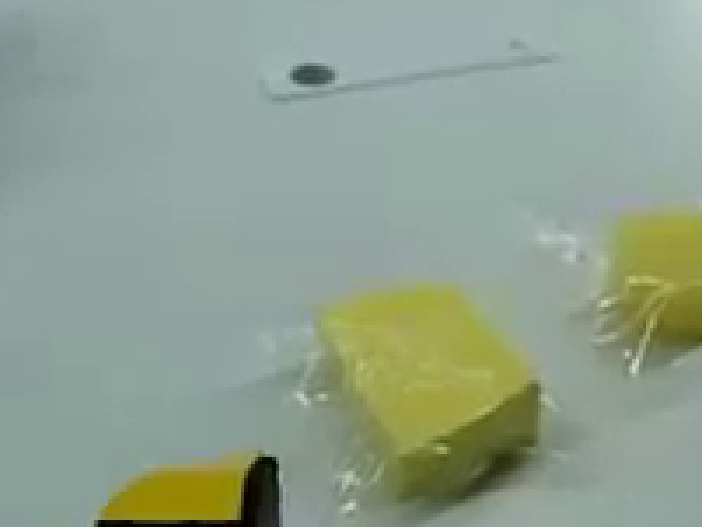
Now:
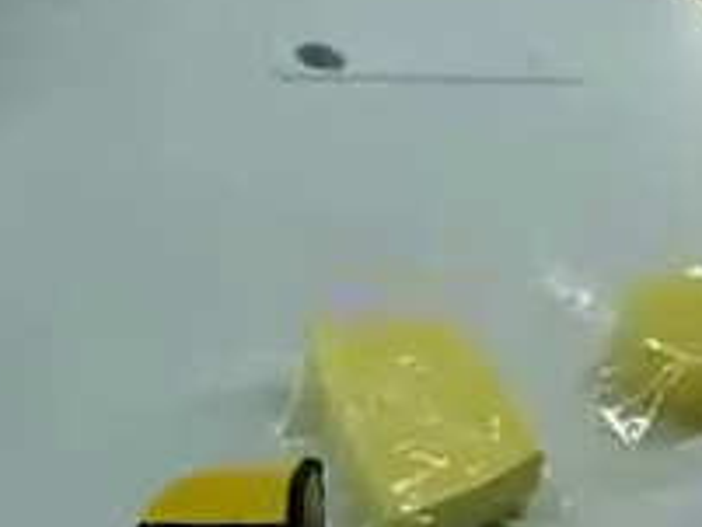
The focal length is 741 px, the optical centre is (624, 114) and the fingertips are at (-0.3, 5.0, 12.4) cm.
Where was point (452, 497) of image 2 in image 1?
[458, 428]
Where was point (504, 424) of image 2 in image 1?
[500, 362]
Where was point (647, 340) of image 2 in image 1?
[630, 276]
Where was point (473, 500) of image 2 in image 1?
[480, 431]
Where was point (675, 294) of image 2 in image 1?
[657, 231]
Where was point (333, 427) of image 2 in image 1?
[347, 382]
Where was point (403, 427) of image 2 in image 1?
[409, 374]
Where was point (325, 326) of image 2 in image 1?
[331, 303]
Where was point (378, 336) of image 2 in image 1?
[380, 304]
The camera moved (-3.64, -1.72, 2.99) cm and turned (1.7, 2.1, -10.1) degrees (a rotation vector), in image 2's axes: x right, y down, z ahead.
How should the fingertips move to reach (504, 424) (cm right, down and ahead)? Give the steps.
Match in image 1: (500, 362)
Lens distortion: significant, but it mostly cancels in the depth
Without the rotation = (500, 362) rotated by (-1.7, -2.1, 10.1) degrees = (426, 360)
Disparity in x = 426 - 504 = -78 px
Pixels from centre = 426 - 624 = -198 px
Depth = (focal length · move right - pixels from centre · move ahead) / disparity = (741 · (-3.64) - (-198) · 2.99) / (-78) = (-2697.24 - (-592.02)) / (-78) = -2105.22 / (-78) = 27.0 cm
Right of the camera ≈ -4.7 cm
Down from the camera ≈ 12.2 cm
From the fingertips = (right, down, depth) - fingertips = (-4.7, 12.2, 27.0) - (-0.3, 5.0, 12.4) = (-4.4, 7.2, 14.6) cm
Between the fingers? no
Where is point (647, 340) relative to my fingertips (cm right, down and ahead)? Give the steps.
Match in image 1: (630, 276)
Lens distortion: small
Without the rotation = (630, 276) rotated by (-1.7, -2.1, 10.1) degrees = (572, 295)
Disparity in x = 572 - 647 = -75 px
Pixels from centre = 572 - 624 = -52 px
Depth = (focal length · move right - pixels from centre · move ahead) / disparity = (741 · (-3.64) - (-52) · 2.99) / (-75) = (-2697.24 - (-155.48)) / (-75) = -2541.76 / (-75) = 33.9 cm
Right of the camera ≈ 1.1 cm
Down from the camera ≈ 10.7 cm
From the fingertips = (right, down, depth) - fingertips = (1.1, 10.7, 33.9) - (-0.3, 5.0, 12.4) = (1.4, 5.7, 21.5) cm
Between the fingers? no
